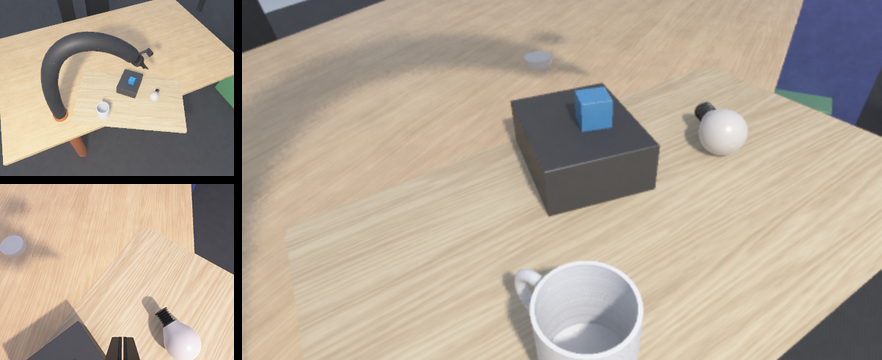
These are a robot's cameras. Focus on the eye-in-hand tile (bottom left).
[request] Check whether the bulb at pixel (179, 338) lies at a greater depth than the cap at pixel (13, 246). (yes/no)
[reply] no
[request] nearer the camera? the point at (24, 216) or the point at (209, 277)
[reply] the point at (209, 277)
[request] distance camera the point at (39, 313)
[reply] about 322 millimetres
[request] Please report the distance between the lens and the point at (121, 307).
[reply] about 324 millimetres
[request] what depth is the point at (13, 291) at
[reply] about 343 millimetres
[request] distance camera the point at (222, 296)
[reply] about 329 millimetres
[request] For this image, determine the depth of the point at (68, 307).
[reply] about 327 millimetres
